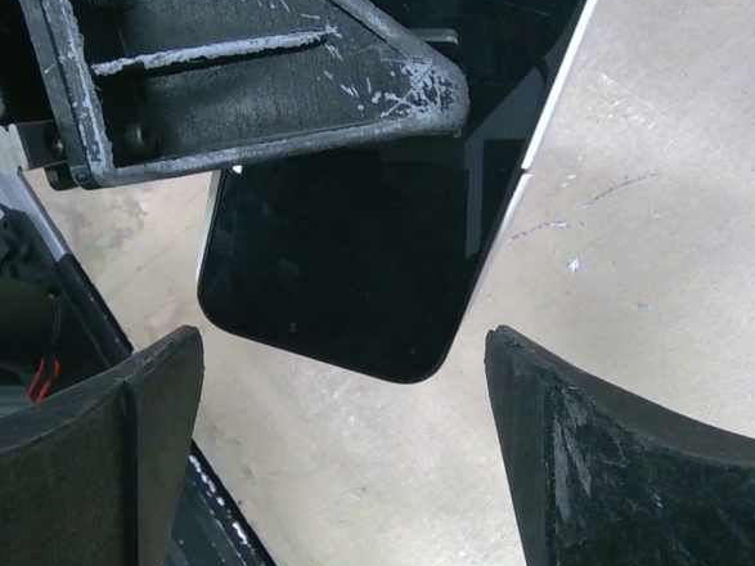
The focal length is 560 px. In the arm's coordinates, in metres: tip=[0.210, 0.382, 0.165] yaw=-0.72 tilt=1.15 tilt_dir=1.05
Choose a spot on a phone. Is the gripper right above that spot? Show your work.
Phone: pixel (349, 248)
Where the gripper would land: (347, 338)
Error right in the picture ≈ 0.005 m
Error up in the picture ≈ 0.022 m
Picture right, in the arm's axes = (cos(yaw), sin(yaw)) = (cos(-0.72), sin(-0.72)) = (0.752, -0.659)
Picture up, in the arm's axes = (-sin(yaw), cos(yaw)) = (0.659, 0.752)
Move = error right × picture right + error up × picture up = 0.005 × (0.752, -0.659) + 0.022 × (0.659, 0.752) = (0.018, 0.013) m
Goal = tip + move = (0.210, 0.382) + (0.018, 0.013) = (0.228, 0.395) m
Length of the move = √(0.018² + 0.013²) = 0.022 m
Lined up (within 0.02 m)? 0.022 ≥ 0.02, so no
